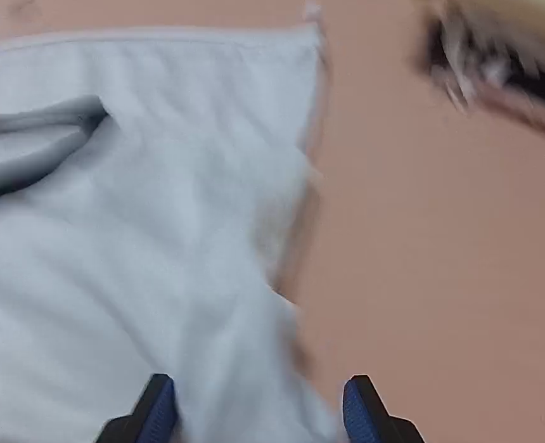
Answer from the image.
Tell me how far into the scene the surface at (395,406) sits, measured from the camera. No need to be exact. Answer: Approximately 14 cm.
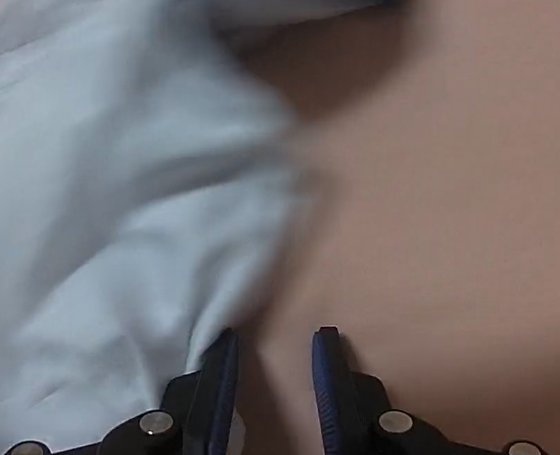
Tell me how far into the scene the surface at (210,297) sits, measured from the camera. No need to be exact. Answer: Approximately 11 cm.
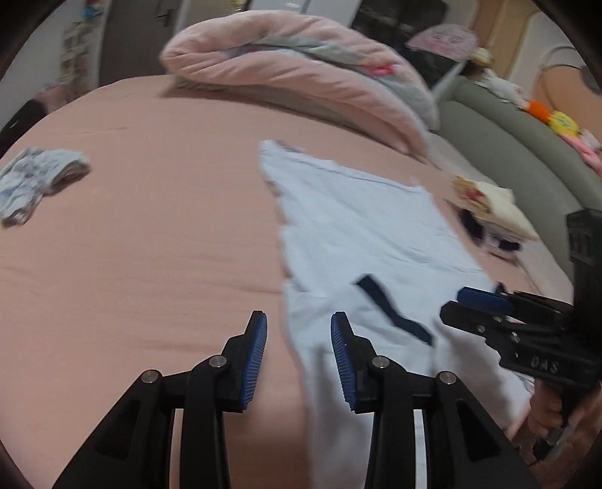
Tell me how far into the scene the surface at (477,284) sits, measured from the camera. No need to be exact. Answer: Approximately 29 cm.
